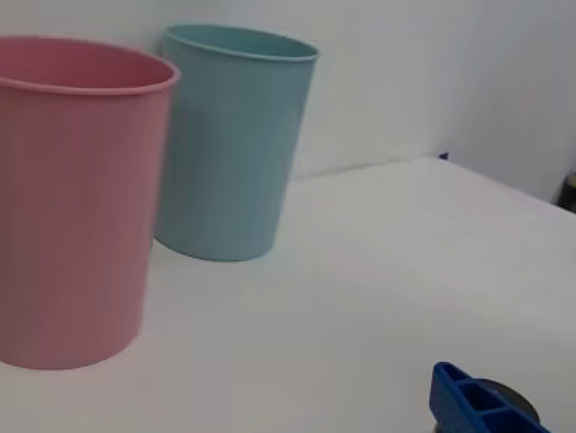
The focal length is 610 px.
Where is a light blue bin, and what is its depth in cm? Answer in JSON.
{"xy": [235, 116], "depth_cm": 58.3}
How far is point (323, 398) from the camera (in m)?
0.48
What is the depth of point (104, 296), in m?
0.45
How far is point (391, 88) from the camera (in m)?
0.93
